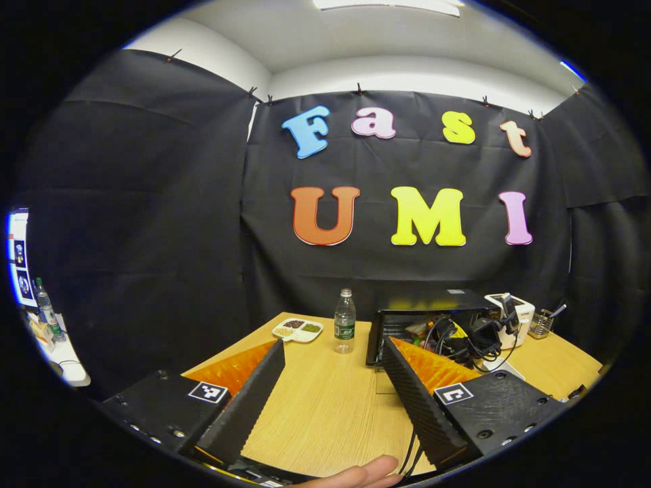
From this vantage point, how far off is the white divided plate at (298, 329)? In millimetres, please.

656 mm

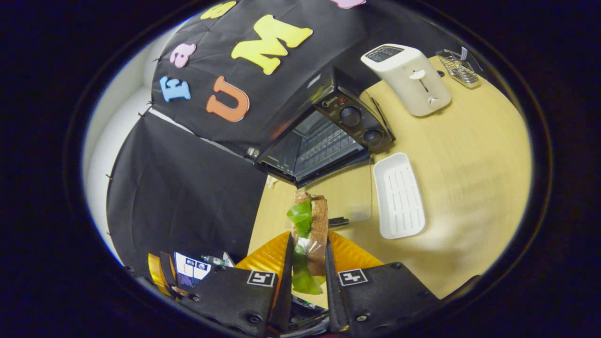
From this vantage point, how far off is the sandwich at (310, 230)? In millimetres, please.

116 mm

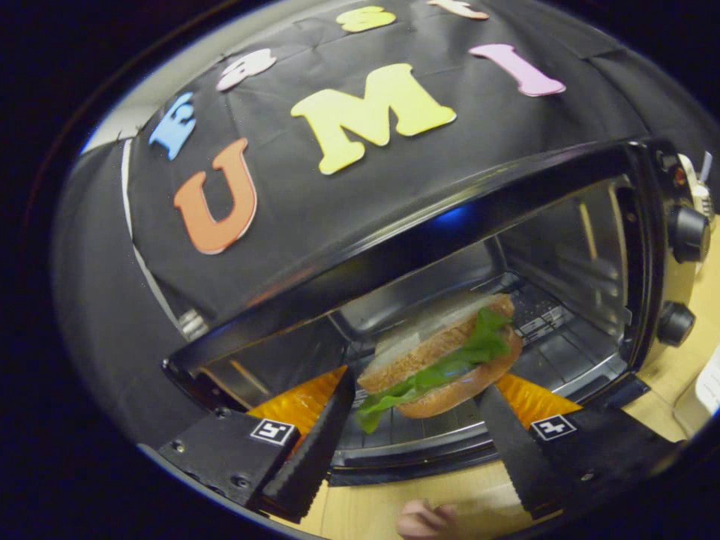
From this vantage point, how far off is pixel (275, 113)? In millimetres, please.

480 mm

